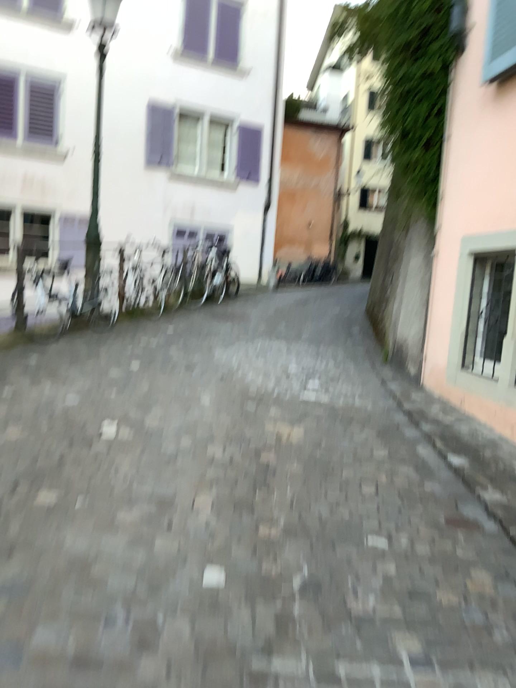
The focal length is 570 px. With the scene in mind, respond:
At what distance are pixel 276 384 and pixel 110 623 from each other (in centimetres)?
310

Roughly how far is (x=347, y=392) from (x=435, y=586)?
2.60m

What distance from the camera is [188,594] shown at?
6.59ft

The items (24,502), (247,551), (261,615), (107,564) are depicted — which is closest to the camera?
(261,615)

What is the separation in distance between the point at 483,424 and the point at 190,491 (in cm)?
238

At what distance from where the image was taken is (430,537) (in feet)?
8.53

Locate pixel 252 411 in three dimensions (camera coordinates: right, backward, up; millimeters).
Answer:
(-31, -4094, -533)

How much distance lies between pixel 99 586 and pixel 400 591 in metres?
1.11

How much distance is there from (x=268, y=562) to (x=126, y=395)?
217 centimetres

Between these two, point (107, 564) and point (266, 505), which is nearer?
point (107, 564)

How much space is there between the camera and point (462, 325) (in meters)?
4.68

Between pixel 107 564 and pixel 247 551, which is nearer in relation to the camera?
pixel 107 564

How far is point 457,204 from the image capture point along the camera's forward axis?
15.5 ft

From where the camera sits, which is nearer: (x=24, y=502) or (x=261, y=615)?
(x=261, y=615)

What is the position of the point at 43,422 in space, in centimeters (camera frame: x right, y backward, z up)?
(-128, -345, -51)

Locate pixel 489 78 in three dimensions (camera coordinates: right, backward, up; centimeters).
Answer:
(172, -426, 192)

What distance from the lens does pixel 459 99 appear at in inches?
181

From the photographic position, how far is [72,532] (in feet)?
7.52

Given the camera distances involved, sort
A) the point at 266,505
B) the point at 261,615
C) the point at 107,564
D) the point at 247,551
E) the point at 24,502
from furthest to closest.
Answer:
the point at 266,505 → the point at 24,502 → the point at 247,551 → the point at 107,564 → the point at 261,615

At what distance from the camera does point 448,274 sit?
15.7 feet

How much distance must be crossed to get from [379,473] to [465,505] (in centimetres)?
49

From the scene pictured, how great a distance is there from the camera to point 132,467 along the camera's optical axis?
296cm

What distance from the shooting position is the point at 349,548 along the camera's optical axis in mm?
2436
